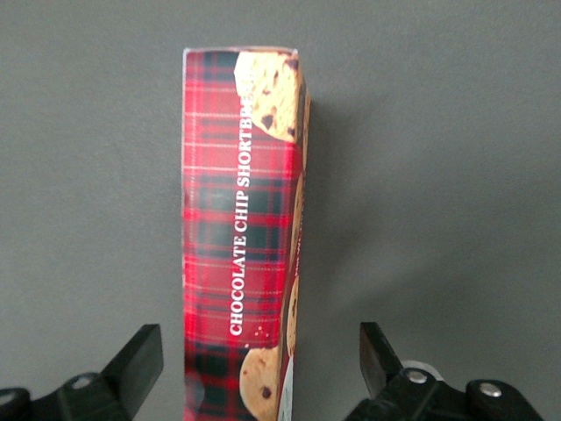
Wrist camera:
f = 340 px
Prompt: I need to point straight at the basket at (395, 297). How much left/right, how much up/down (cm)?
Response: no basket visible

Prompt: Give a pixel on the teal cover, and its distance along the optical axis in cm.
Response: not in this picture

